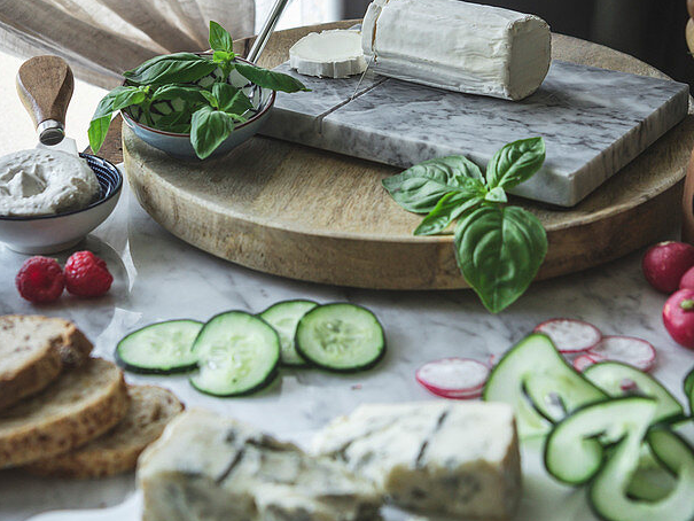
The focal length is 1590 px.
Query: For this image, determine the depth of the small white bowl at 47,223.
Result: 0.924 m.
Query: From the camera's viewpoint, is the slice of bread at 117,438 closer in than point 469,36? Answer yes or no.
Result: Yes.
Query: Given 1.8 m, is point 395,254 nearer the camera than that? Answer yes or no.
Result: Yes.
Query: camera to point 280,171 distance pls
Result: 1.014 m.
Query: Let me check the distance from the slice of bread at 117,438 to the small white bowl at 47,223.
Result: 0.190 m.
